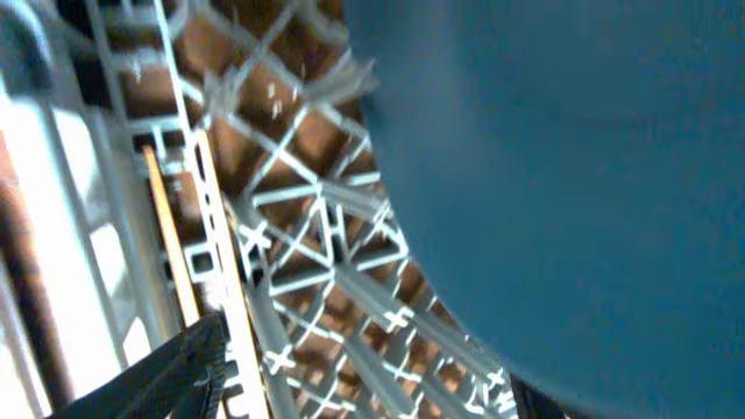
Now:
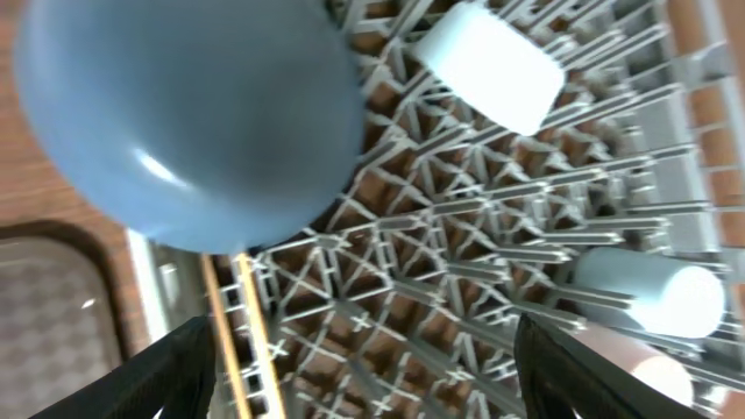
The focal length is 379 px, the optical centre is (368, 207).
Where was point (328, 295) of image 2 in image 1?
[329, 260]
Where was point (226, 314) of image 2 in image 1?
[192, 284]
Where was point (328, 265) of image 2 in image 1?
[331, 222]
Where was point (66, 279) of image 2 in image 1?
out of view
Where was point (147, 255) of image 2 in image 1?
[69, 224]
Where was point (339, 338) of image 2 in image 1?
[335, 309]
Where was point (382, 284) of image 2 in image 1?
[394, 248]
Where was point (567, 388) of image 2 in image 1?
on the gripper
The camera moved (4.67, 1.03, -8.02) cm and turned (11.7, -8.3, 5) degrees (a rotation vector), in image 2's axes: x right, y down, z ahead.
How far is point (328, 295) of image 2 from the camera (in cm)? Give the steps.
Same point in image 1: (329, 260)
Lens distortion: small
With the camera's turn undone = (329, 260) rotated by (-11.7, 8.3, -5) degrees = (392, 343)
Parallax in x = 392 - 328 = 64 px
Pixels from centre = 392 - 368 = 24 px
Depth = (focal length * move right - pixels from centre * move ahead) / parallax = (379 * 4.67 - 24 * (-8.02)) / 64 = (1769.93 - (-192.48)) / 64 = 1962.41 / 64 = 30.7 cm
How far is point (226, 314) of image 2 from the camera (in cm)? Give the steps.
Same point in image 1: (192, 284)
Lens distortion: small
With the camera's turn undone = (192, 284) rotated by (-11.7, 8.3, -5) degrees = (256, 376)
Parallax in y = 376 - 314 = 62 px
Pixels from centre = 376 - 207 = 169 px
Depth = (focal length * move down - pixels from centre * move ahead) / parallax = (379 * 1.03 - 169 * (-8.02)) / 62 = (390.37 - (-1355.38)) / 62 = 1745.75 / 62 = 28.2 cm
